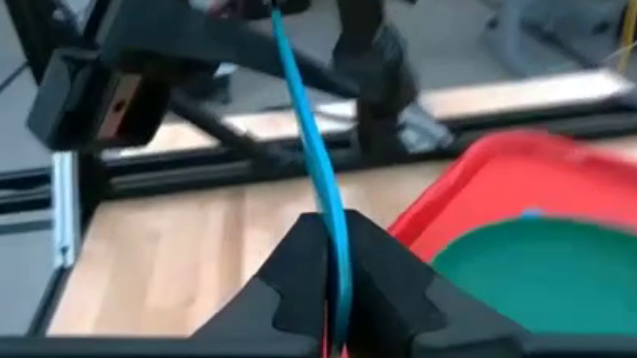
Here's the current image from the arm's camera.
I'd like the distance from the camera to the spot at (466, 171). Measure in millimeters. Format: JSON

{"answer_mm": 478}

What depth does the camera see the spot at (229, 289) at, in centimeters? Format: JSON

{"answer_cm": 39.7}

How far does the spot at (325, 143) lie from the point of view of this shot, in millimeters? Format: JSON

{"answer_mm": 532}

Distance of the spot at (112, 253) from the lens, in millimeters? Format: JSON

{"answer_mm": 431}

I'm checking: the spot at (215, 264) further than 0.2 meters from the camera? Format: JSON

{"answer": true}

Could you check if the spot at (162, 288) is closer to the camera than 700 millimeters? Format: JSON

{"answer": true}

